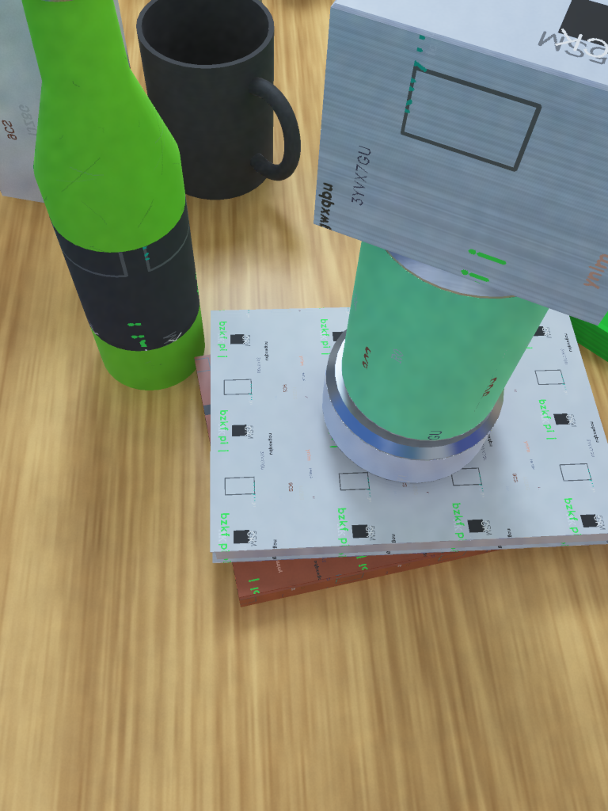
Seen from the camera, the book seen at x=362, y=512 lies at a depth of 34 cm.
The distance from the camera to the mug seen at x=218, y=96 is 41 cm.
The difference in camera distance, pixel x=116, y=263 minus pixel x=342, y=77, is 13 cm.
From the viewpoint of this photo, pixel x=313, y=317 is 39 cm away.
The estimated depth of pixel x=346, y=309 from the camera is 40 cm.
The distance from the camera to pixel x=172, y=417 is 39 cm.
